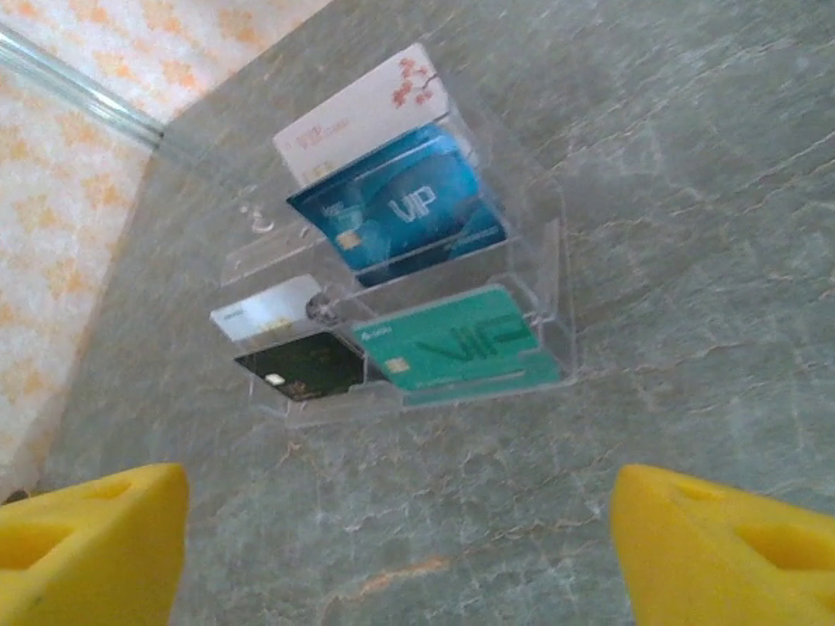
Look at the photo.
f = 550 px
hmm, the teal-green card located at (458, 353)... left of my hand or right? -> right
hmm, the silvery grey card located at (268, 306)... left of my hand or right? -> left
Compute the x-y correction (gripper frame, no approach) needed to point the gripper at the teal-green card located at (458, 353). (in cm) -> right: 2.6 centimetres, then down: 6.5 centimetres
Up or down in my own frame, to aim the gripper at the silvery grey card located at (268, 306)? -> down
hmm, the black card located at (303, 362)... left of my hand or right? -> left
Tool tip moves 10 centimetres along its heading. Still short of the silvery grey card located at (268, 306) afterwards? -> yes
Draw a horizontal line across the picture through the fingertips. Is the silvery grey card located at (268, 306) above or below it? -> above
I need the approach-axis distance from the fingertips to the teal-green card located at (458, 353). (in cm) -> 14.2 centimetres
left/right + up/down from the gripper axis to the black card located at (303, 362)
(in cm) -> left: 5.4 centimetres, then down: 10.1 centimetres
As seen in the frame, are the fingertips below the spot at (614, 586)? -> no
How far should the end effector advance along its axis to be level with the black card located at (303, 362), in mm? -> 188 millimetres
